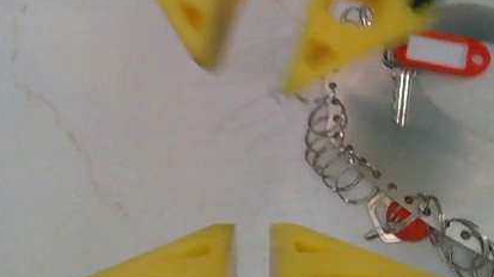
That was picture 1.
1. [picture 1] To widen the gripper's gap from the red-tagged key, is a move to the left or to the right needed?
left
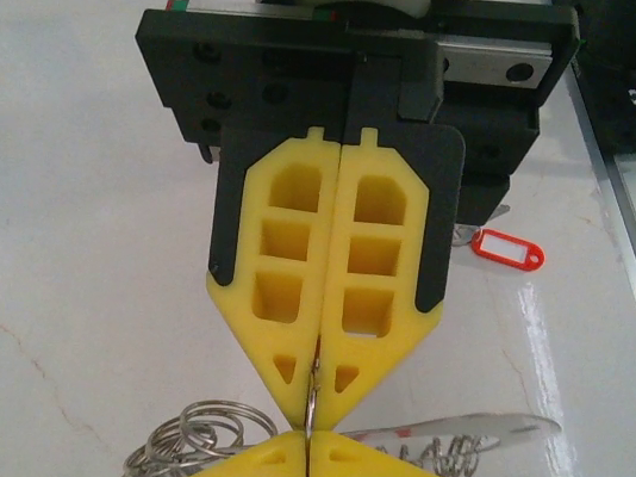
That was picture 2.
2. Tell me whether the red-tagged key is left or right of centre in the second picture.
right
